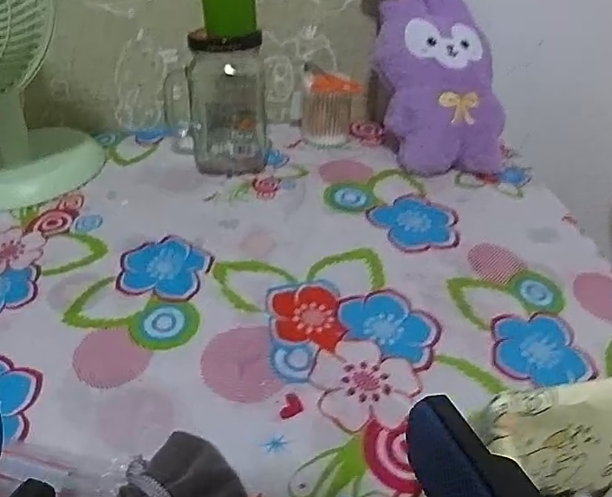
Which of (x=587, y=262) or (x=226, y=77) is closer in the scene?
(x=587, y=262)

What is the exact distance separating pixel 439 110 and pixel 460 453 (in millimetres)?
470

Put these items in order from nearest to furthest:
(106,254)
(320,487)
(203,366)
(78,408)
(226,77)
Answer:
(320,487) → (78,408) → (203,366) → (106,254) → (226,77)

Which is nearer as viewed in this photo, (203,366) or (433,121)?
(203,366)

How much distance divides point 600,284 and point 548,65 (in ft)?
1.213

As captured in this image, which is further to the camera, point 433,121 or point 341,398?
point 433,121

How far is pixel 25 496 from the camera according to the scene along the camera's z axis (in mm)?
105

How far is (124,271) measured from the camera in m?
0.395

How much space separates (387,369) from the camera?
0.326 m

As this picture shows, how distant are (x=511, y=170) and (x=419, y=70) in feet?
0.501

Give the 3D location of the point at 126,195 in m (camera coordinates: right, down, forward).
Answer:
(-0.172, -0.052, 0.494)

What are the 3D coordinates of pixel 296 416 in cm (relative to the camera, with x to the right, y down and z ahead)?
(-0.4, 9.5, 29.3)

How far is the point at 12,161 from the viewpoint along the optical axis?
0.501 metres

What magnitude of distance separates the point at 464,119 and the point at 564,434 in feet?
1.271

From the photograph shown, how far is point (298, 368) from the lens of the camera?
32.3 cm

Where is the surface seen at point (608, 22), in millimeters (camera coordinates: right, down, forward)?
(437, -304, 611)

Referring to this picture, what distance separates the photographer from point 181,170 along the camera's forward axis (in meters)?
0.540

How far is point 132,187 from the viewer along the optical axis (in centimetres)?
50.5

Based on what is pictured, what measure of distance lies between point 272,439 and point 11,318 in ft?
0.699

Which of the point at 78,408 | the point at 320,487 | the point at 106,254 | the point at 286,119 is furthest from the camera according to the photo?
the point at 286,119

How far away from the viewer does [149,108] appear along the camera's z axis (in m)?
0.622

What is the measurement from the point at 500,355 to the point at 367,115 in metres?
0.401

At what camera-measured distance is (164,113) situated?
62.8 centimetres
